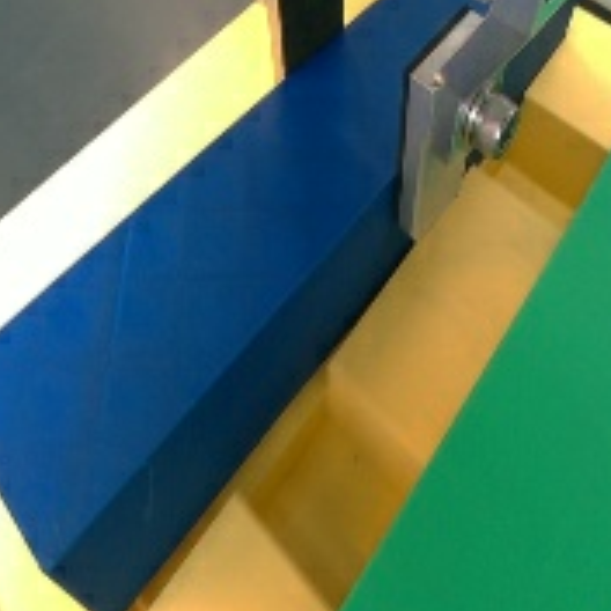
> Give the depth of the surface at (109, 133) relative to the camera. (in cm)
Looks like 17.8 cm.
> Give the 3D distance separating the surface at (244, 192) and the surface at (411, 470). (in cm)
Somewhere around 6.7 cm.
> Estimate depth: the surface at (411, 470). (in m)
Looks like 0.136 m.
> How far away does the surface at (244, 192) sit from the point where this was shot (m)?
The camera is 0.135 m from the surface at (244, 192).
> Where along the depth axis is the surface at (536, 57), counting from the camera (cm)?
Roughly 17.5 cm from the viewpoint.
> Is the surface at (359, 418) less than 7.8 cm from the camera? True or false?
False
